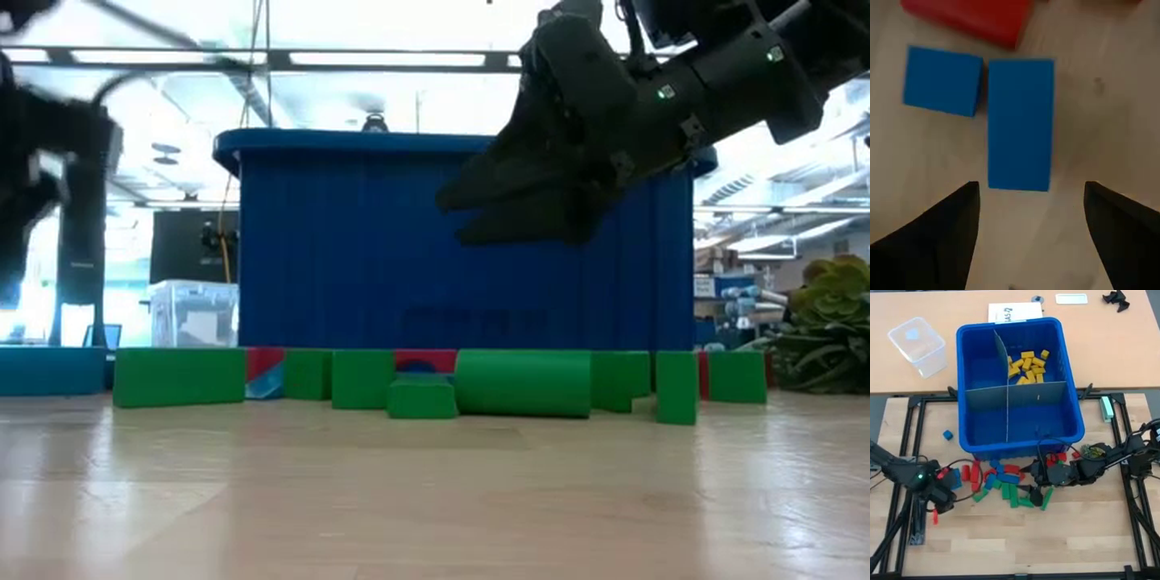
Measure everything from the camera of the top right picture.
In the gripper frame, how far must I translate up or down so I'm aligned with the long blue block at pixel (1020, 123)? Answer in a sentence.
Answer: You need 1.0 in up.
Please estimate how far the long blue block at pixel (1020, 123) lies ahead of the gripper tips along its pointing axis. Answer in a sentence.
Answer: That'd be 0.6 in.
